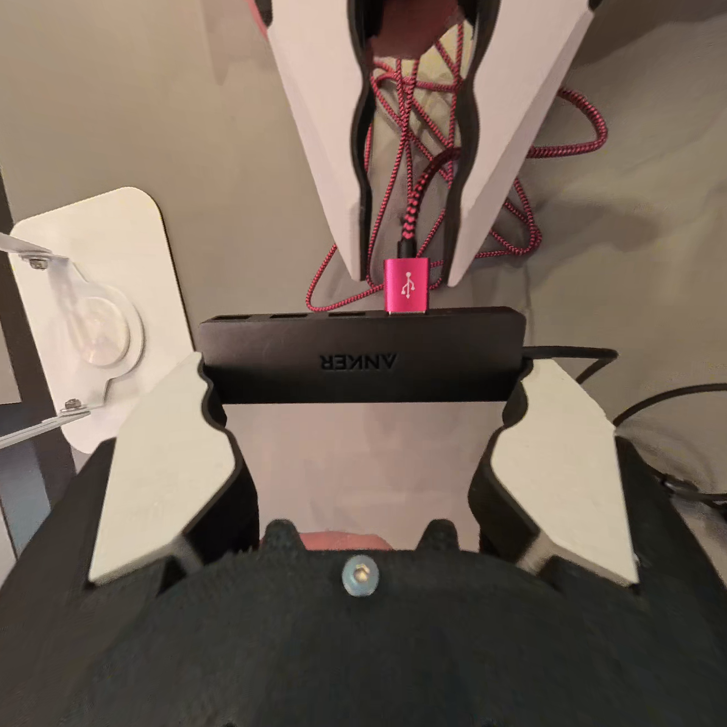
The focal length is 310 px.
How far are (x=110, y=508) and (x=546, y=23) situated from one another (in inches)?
5.44

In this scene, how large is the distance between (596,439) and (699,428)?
0.22 m

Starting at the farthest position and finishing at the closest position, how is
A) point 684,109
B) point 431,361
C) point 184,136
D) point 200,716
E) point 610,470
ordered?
point 184,136 → point 684,109 → point 431,361 → point 610,470 → point 200,716

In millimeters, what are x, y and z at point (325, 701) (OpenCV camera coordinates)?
(-5, 42, 38)

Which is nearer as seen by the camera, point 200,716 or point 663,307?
point 200,716

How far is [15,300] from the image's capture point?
11.75 inches

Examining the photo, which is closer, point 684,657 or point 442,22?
point 684,657

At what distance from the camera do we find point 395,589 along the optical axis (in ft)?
0.16

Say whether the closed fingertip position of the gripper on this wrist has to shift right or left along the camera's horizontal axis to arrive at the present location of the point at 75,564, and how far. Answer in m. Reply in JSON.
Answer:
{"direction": "left", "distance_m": 0.051}

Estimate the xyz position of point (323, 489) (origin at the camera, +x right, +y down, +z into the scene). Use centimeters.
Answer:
(-3.5, 11.2, 27.0)

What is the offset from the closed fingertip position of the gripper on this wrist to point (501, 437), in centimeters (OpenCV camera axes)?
(3.5, 2.9, -6.5)

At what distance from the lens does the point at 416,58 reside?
0.12 metres

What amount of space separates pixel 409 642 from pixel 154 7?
40.3cm

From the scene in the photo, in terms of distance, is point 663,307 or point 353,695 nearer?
point 353,695

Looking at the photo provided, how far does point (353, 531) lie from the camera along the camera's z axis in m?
0.27

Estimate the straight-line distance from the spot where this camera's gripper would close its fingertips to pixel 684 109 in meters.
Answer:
0.25

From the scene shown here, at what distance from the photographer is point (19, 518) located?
0.34 metres

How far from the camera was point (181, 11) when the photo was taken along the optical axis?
232 mm

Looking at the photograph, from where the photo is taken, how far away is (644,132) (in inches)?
7.59

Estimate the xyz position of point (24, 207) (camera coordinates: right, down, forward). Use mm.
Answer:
(-313, -144, 282)

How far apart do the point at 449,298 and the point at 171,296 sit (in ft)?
0.77

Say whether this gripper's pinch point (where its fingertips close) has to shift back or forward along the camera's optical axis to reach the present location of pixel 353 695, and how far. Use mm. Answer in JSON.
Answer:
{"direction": "back", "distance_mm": 105}

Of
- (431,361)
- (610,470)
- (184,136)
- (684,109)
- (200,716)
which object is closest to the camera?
(200,716)

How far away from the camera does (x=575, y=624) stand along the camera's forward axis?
44 mm

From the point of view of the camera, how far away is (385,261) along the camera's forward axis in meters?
0.10

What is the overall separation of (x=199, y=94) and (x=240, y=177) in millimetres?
69

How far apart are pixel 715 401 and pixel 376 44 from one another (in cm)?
29.1
